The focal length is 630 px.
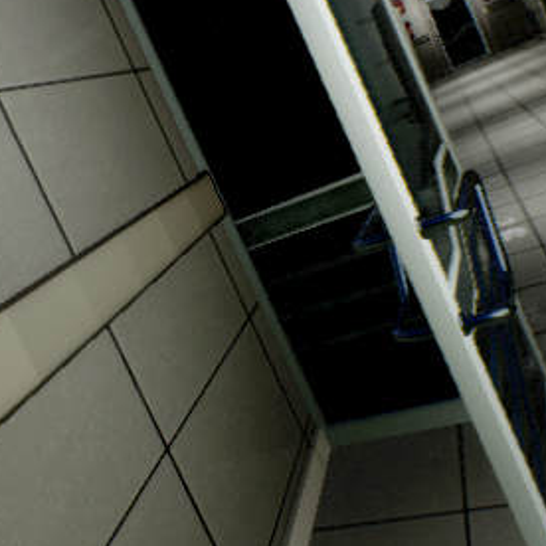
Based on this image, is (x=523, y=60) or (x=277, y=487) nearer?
(x=277, y=487)

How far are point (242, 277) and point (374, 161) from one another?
1205 millimetres

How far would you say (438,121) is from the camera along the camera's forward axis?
6.98 feet

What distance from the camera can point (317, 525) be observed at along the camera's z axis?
7.33 ft

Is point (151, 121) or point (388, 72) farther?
point (151, 121)

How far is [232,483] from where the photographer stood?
1.87 metres

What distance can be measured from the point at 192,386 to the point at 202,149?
0.94 metres

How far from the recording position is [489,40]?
16627mm

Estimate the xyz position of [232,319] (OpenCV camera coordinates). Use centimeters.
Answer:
(-16, 15, 222)

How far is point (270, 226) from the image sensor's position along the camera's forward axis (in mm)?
2387

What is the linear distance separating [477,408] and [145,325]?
0.81 meters

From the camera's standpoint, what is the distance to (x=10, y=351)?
1.13 meters

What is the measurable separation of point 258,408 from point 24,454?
1.10 meters

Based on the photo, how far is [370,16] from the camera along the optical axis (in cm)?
178

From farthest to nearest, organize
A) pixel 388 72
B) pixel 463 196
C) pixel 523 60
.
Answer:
pixel 523 60 → pixel 388 72 → pixel 463 196

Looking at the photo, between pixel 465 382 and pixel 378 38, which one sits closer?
pixel 465 382

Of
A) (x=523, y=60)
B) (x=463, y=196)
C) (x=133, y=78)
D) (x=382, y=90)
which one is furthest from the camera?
(x=523, y=60)

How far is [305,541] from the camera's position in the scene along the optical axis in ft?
7.07

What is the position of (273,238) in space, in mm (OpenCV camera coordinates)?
(-15, -138, 2400)

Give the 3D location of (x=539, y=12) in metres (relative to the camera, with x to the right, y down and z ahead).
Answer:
(5.60, -5.71, 14.43)

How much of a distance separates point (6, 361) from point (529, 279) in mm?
2840

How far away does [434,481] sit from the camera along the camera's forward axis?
2.23 meters

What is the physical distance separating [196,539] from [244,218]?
1.16m
